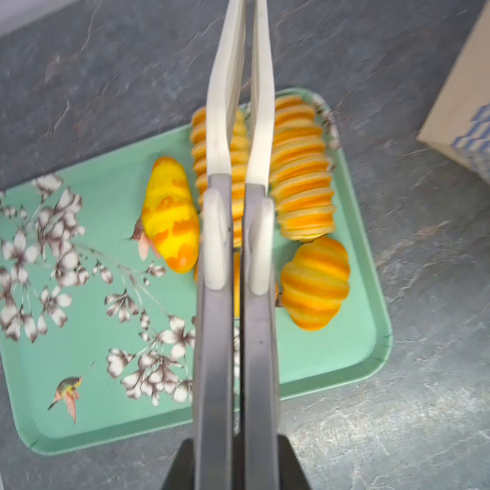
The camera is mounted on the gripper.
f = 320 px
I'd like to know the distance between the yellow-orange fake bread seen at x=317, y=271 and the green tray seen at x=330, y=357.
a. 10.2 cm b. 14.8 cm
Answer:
a.
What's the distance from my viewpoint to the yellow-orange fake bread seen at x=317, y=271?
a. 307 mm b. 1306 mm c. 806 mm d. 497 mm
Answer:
a.
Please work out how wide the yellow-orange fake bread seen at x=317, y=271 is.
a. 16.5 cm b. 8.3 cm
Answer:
b.
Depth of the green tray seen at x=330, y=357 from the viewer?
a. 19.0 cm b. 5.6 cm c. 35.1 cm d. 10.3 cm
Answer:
c.
